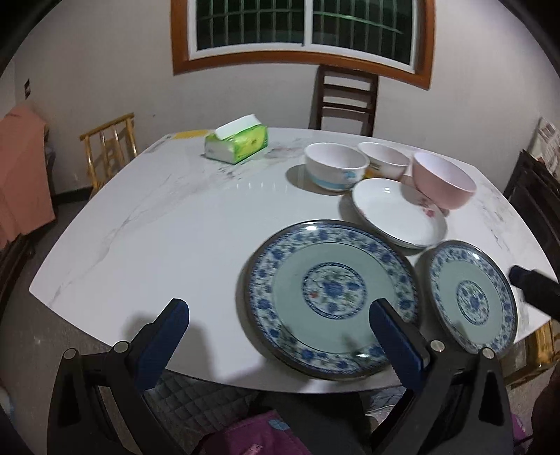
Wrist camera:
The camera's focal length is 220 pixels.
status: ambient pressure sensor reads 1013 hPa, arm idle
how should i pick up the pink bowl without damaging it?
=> grip it gently but securely by the sides and keep it clear of the dishes next to it, since it may be breakable.
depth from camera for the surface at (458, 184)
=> roughly 31.7 centimeters
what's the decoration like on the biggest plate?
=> it has a blue floral band around the rim and a round blue floral design in the middle.
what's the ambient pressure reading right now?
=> the ambient pressure reads 1013 hPa.
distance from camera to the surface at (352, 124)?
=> roughly 107.9 centimeters
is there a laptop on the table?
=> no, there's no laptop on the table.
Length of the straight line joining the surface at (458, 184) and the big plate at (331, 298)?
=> roughly 37.1 centimeters
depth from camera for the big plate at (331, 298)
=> roughly 21.3 centimeters
